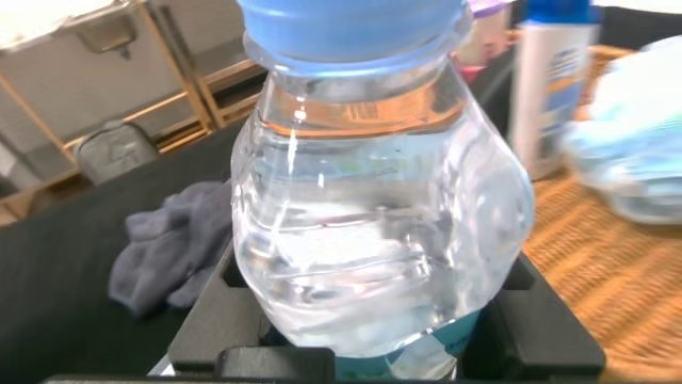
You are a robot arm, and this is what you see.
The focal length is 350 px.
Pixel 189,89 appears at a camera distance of 192.1 centimetres.
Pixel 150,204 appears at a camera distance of 45.9 centimetres.
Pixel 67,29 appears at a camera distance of 156.6 centimetres.
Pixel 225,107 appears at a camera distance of 196.7 centimetres.
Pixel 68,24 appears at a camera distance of 154.6 centimetres.
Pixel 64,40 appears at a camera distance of 160.3 centimetres.
